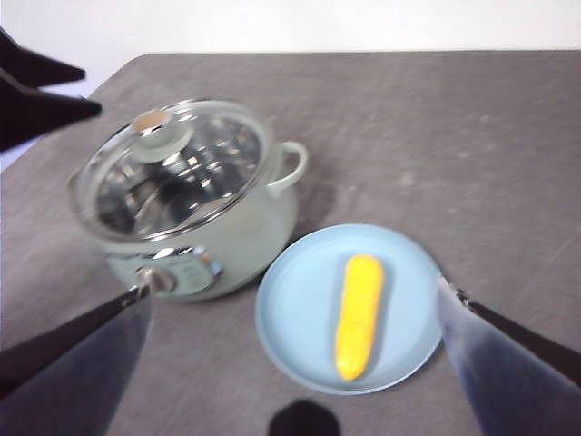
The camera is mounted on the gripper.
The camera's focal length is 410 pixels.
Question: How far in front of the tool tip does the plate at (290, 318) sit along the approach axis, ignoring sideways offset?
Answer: Projected onto the approach axis, the distance from the fingertips to the plate comes to 26.6 cm.

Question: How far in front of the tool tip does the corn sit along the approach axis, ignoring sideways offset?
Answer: Projected onto the approach axis, the distance from the fingertips to the corn comes to 22.6 cm.

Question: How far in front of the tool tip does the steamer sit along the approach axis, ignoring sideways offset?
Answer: Projected onto the approach axis, the distance from the fingertips to the steamer comes to 27.3 cm.

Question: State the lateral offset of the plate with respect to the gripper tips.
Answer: Laterally, the plate lies away from the gripper tips by 0.7 cm to the left.

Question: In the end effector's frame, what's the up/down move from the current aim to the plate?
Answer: To bring the jaws onto the plate vertically in the wrist view, the gripper should travel 19.7 cm down.

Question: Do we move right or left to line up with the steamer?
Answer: Relative to the end effector, the steamer falls on the left.

